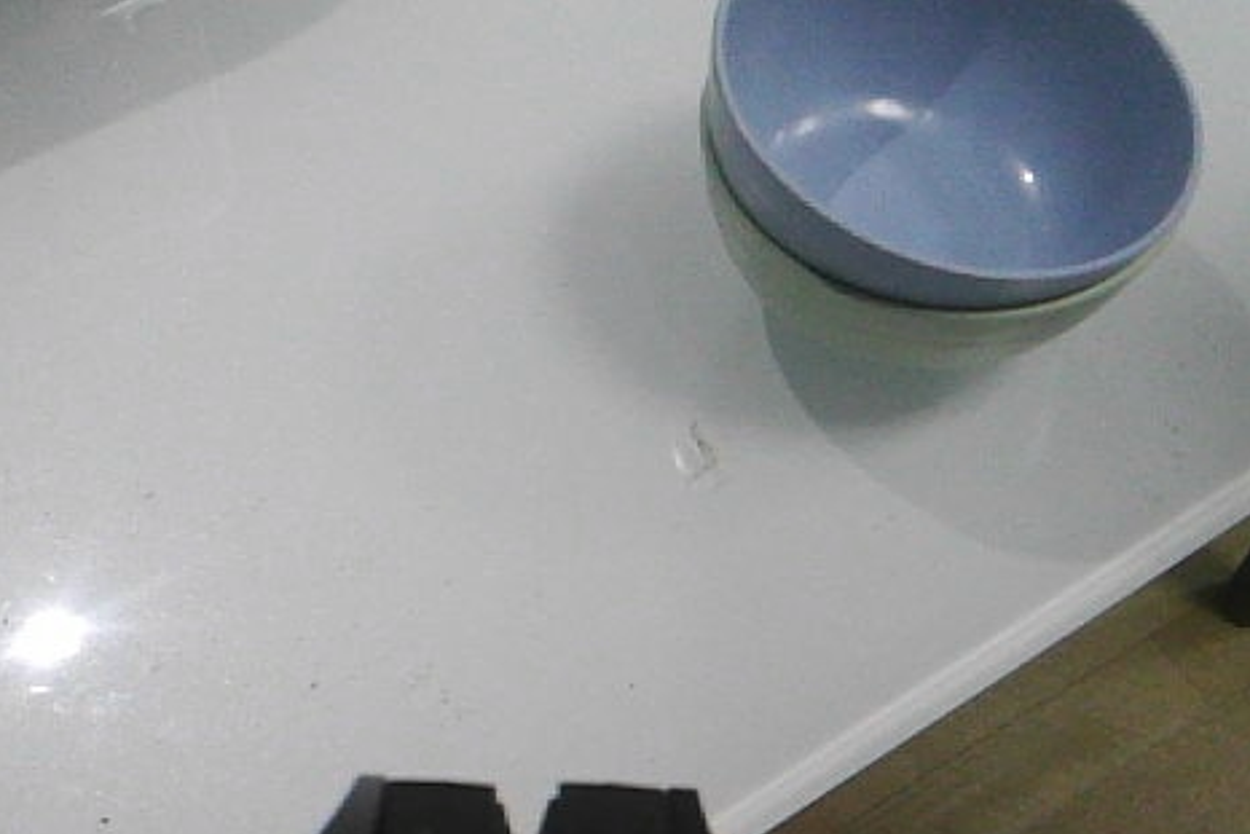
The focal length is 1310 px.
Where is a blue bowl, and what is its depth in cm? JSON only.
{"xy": [945, 151], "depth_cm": 40.6}
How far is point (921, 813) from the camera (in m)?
1.123
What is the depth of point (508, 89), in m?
0.452
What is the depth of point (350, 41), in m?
0.466
